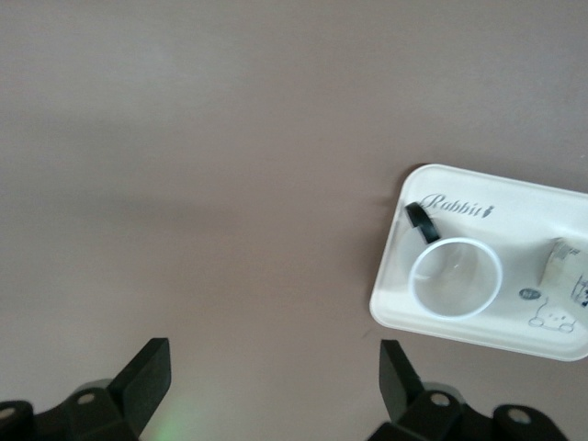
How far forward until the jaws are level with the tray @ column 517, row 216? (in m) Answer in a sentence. Projected onto the approach axis, the distance from the fingertips to the tray @ column 517, row 216 comes to 0.274 m.
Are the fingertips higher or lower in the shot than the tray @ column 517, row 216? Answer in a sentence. In the shot, the fingertips appear lower than the tray @ column 517, row 216.
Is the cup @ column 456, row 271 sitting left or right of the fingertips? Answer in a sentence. In the photo, the cup @ column 456, row 271 is found to the right of the gripper.
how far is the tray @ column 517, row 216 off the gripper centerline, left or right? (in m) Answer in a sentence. The horizontal offset in the image from the tool tip to the tray @ column 517, row 216 is 0.280 m right.
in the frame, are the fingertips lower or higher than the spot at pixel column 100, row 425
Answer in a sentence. The fingertips are higher in the frame.
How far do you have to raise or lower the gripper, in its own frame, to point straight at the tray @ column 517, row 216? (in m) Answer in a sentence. The up/down offset of the tray @ column 517, row 216 from the tool axis, in the gripper frame, is 0.048 m up.
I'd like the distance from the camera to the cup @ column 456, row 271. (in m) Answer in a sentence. Looking through the camera, the cup @ column 456, row 271 is about 0.448 m away.
